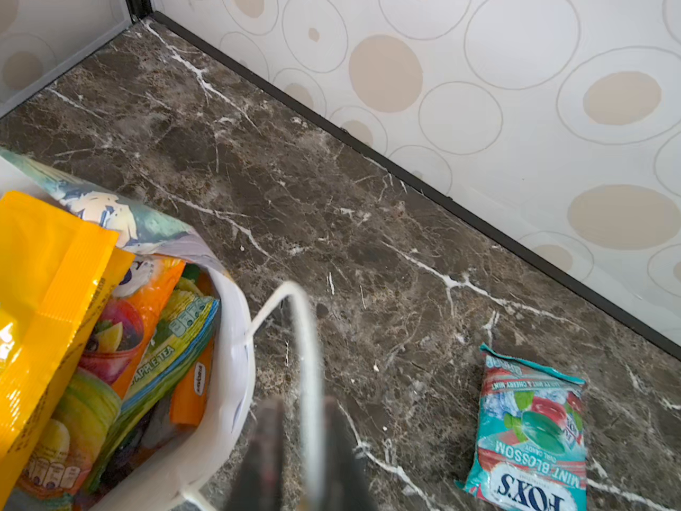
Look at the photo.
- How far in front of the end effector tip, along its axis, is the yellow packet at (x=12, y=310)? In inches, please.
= 2.1
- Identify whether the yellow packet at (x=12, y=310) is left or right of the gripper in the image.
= left
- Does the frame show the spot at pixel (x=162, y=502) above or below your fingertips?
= below
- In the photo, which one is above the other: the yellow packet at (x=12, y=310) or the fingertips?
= the yellow packet at (x=12, y=310)
